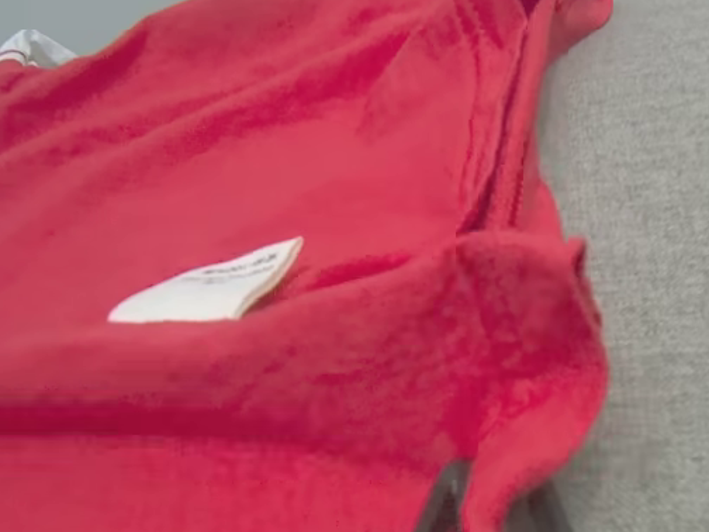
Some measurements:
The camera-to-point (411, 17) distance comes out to 0.230 m.
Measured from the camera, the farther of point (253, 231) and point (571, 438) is point (253, 231).
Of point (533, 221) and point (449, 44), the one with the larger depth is point (449, 44).
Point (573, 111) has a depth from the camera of 0.187 m.
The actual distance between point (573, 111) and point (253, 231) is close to 0.088 m.
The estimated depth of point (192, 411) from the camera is 0.120 m.
